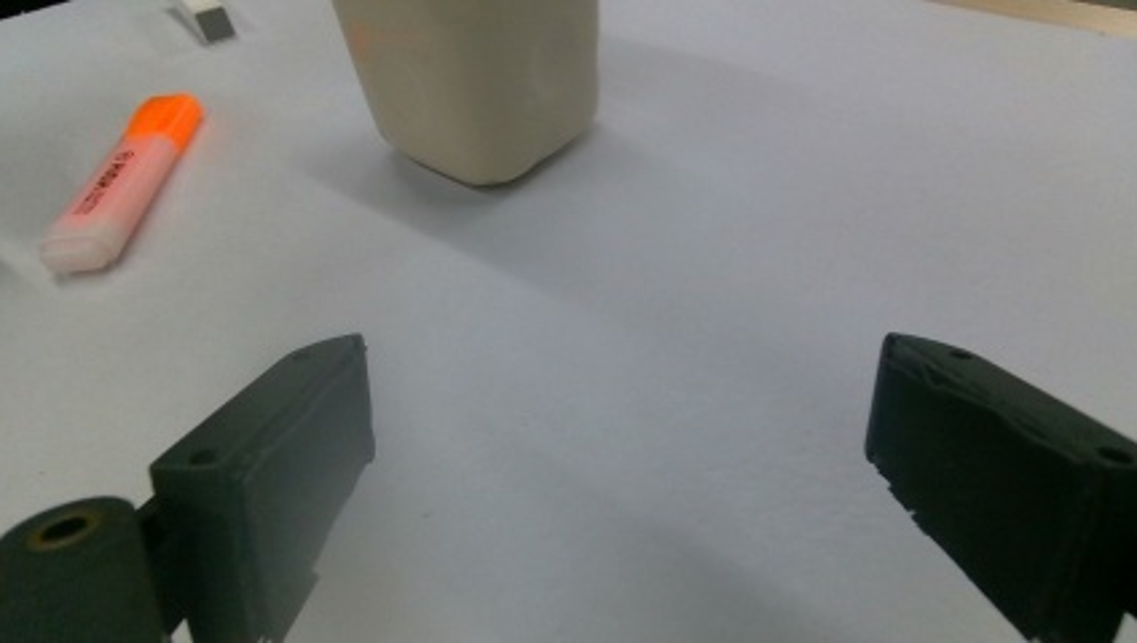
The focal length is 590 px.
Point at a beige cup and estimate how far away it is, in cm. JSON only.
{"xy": [475, 68], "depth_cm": 19.6}
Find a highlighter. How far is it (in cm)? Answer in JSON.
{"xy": [92, 229], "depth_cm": 21.8}
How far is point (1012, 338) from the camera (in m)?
0.176
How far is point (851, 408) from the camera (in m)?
0.164
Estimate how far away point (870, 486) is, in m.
0.148
